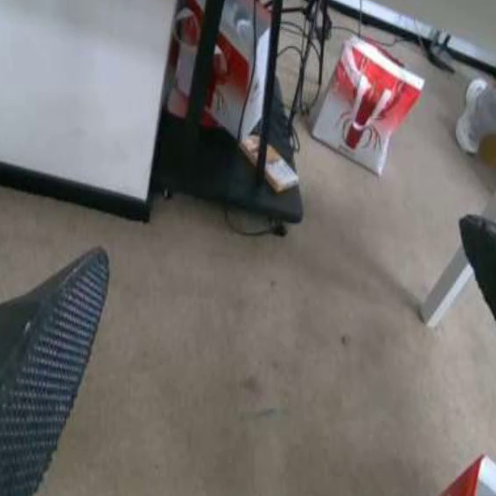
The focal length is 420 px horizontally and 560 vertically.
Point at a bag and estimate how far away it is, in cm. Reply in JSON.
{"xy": [369, 95], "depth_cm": 143.1}
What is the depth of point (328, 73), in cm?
204.2
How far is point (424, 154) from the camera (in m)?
1.806
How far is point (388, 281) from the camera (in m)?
1.188
